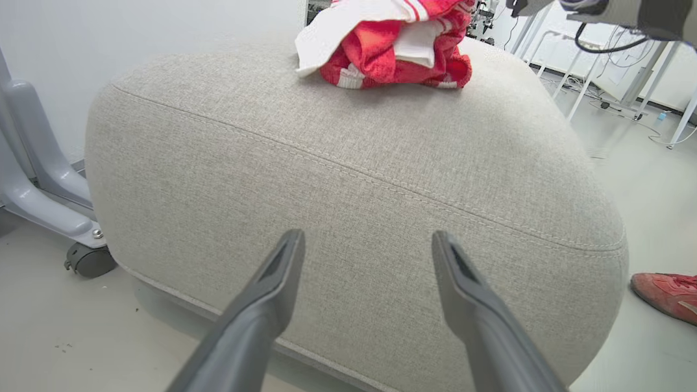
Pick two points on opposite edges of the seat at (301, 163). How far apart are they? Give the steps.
Actual span ≈ 48.4 cm
Opposite edges: (113, 82), (621, 301)
Span in the image = √((621 − 113)² + (301 − 82)²) = 553 px
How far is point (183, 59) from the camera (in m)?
0.312
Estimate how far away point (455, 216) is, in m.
0.236
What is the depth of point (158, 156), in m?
0.271
